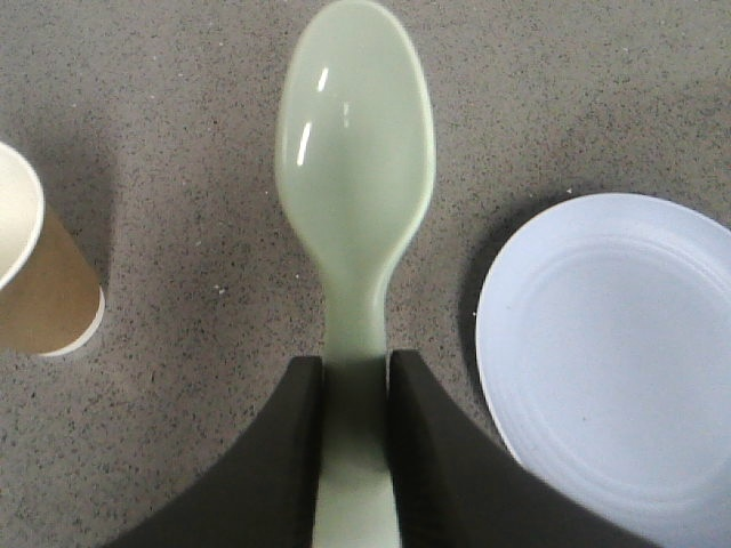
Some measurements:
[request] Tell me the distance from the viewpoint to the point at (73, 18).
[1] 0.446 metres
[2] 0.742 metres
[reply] 1
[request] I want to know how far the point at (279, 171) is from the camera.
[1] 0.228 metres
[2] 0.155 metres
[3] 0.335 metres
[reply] 2
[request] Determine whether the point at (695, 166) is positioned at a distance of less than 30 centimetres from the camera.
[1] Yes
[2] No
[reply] 2
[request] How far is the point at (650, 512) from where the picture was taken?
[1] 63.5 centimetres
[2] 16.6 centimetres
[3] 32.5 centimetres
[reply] 3
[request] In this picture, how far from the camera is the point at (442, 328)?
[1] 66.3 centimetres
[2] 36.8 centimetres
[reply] 2
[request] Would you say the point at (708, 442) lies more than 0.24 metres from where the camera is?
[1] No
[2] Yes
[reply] 2
